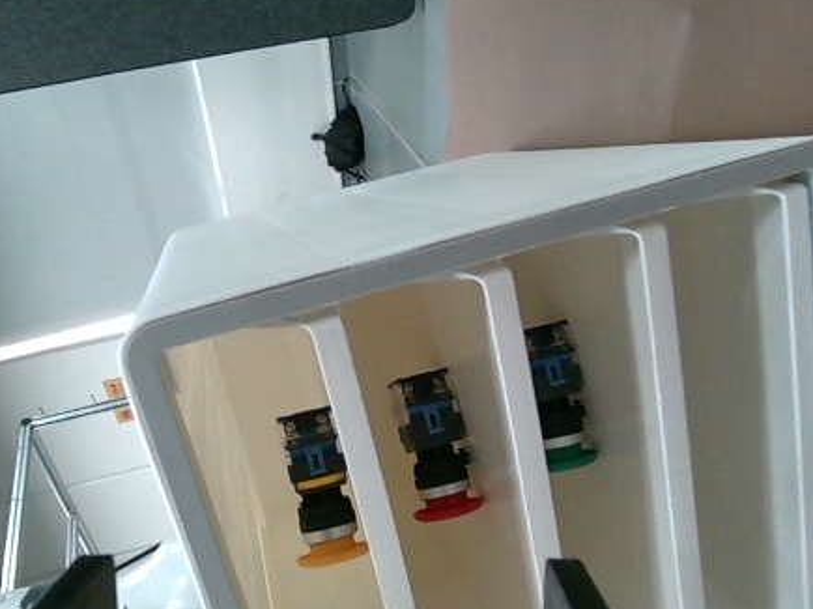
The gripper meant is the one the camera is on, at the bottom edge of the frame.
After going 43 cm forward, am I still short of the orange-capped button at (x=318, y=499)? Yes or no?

No

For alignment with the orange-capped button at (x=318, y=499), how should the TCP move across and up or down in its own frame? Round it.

Left: 2 cm and down: 4 cm

